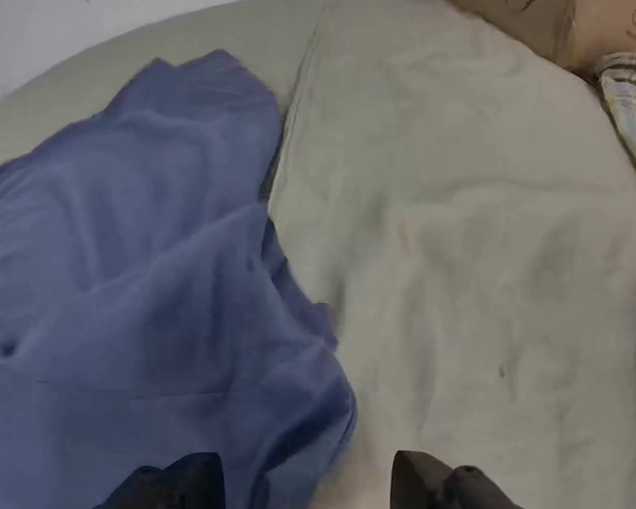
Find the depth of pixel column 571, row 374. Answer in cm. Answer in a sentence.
Looking through the camera, pixel column 571, row 374 is about 14.3 centimetres away.
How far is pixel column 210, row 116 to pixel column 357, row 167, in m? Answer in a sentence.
Pixel column 210, row 116 and pixel column 357, row 167 are 0.151 metres apart.
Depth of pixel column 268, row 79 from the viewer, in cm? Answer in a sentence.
The distance between the lens and pixel column 268, row 79 is 35.3 centimetres.
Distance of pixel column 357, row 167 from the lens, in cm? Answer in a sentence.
Relative to the camera, pixel column 357, row 167 sits at a depth of 24.4 centimetres.
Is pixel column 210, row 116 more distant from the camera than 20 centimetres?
yes
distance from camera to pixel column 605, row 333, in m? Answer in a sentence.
Seen from the camera, pixel column 605, row 333 lies at a depth of 0.153 metres.
